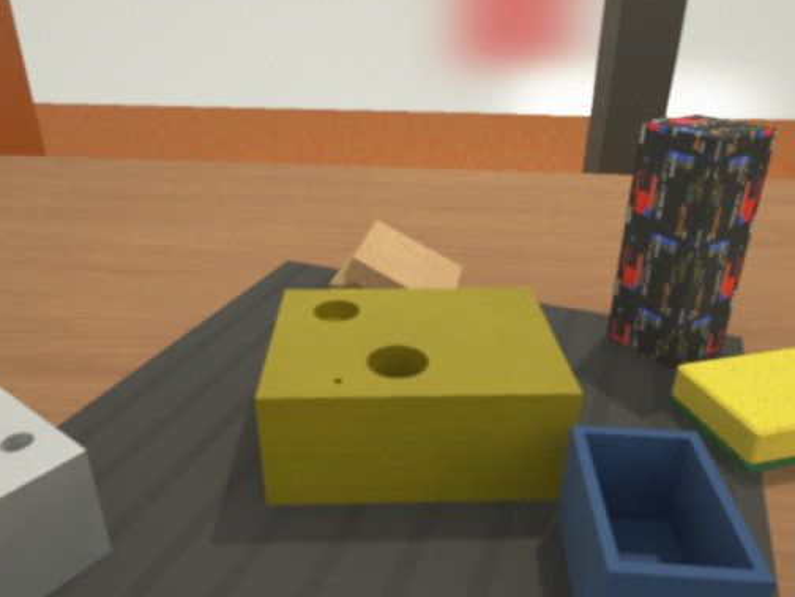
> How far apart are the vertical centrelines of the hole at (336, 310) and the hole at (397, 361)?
68 millimetres
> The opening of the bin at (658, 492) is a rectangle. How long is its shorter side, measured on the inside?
48 millimetres
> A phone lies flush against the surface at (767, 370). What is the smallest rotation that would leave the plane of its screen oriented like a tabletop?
0°
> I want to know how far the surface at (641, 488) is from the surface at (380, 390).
136 millimetres
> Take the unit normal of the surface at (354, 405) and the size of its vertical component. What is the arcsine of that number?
1°
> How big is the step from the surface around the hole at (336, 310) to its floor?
11 millimetres
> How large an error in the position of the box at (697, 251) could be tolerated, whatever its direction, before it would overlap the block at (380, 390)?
95 millimetres
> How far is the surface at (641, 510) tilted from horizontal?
90°
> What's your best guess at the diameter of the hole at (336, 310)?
29 millimetres
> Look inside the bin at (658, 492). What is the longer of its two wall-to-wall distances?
75 millimetres
